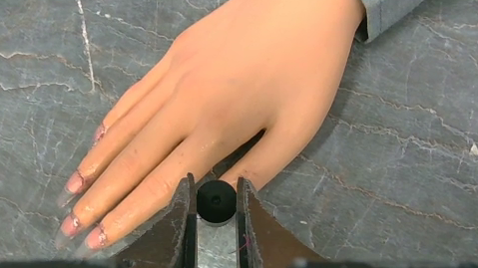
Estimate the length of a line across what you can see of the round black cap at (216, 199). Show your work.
Actual span ≈ 1.5 cm
Edge pixels: (216, 180), (216, 225)
Span in the image = 225 - 180 = 45 px
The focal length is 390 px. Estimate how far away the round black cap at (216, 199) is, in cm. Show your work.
Distance = focal length * actual span / span in the image = 390 * 1.5 / 45 = 13.0 cm
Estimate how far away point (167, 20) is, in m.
0.229
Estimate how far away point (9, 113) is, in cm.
23.8
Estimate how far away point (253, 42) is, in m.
0.176
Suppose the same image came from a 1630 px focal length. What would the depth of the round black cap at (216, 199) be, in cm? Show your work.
Distance = focal length * actual span / span in the image = 1630 * 1.5 / 45 = 54.3 cm
